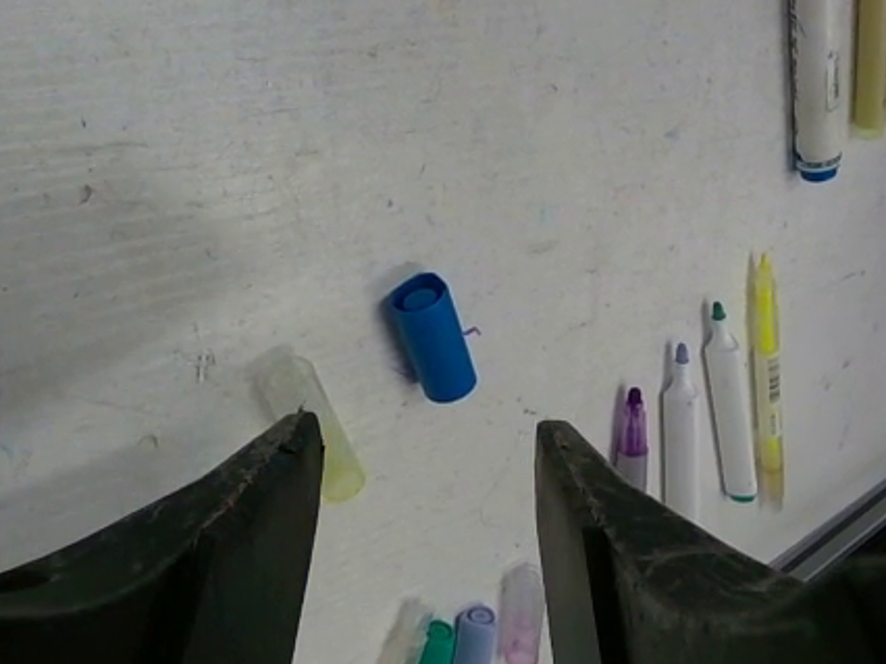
(1) I'd like the distance from the camera to the blue cap at (x=421, y=307).
Solution: Somewhere near 7.8 inches.
(2) The blue cap at (x=421, y=307): how long?
Solution: Somewhere around 1.3 inches.
(3) Estimate depth: the yellow pen at (x=764, y=279).
Solution: About 12.2 inches from the camera.
(4) open gripper how much for the blue cap at (x=421, y=307)?
Solution: About 0.6 inches, judging by the image.
